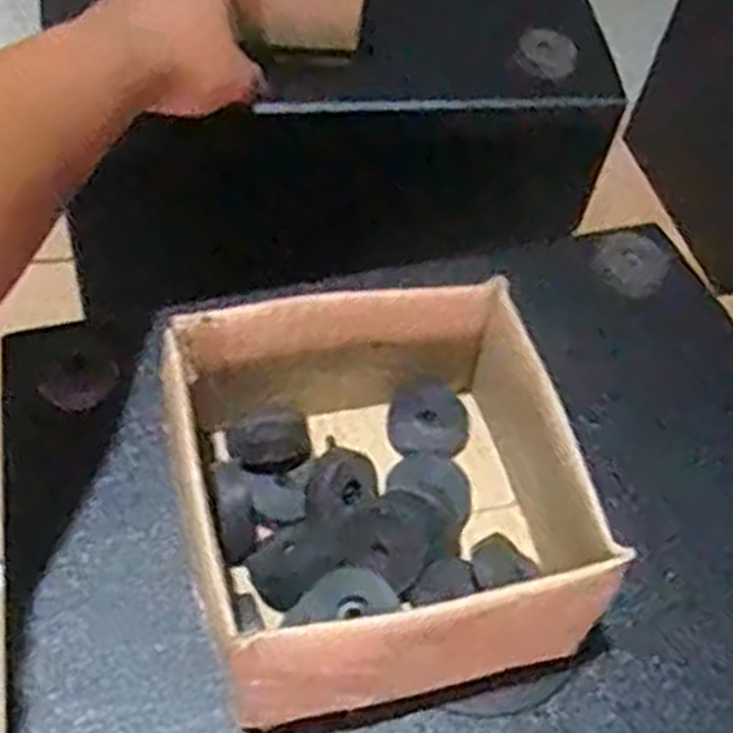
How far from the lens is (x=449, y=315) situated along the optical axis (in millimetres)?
446

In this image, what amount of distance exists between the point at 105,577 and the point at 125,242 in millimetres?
330

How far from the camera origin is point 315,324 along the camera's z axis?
0.435 m

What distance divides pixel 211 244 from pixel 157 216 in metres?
0.052

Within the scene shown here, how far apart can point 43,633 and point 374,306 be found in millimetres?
200

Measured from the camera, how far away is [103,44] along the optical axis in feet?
1.399

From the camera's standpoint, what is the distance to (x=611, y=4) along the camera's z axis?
2393 millimetres

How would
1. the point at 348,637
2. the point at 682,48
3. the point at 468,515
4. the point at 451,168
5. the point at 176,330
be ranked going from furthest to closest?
the point at 682,48 > the point at 451,168 > the point at 468,515 > the point at 176,330 > the point at 348,637

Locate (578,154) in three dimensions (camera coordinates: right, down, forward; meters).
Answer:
(0.163, -0.164, 0.768)

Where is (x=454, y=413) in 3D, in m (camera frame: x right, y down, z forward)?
(0.042, 0.023, 0.476)

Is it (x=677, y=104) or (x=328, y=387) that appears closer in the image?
(x=328, y=387)

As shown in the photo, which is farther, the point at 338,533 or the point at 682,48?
the point at 682,48

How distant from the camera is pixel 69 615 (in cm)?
42.1

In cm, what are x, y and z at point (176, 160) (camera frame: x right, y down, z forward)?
(-13.2, -14.2, 67.5)

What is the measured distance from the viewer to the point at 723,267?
138.5cm

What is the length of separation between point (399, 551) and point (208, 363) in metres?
0.115

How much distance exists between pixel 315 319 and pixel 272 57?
28.2 centimetres

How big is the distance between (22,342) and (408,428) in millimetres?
205

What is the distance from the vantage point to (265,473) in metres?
0.444

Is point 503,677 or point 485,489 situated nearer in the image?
point 503,677

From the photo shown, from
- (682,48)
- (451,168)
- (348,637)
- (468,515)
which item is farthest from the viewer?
(682,48)

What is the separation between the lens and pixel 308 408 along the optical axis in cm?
47.7

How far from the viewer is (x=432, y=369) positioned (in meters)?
0.479
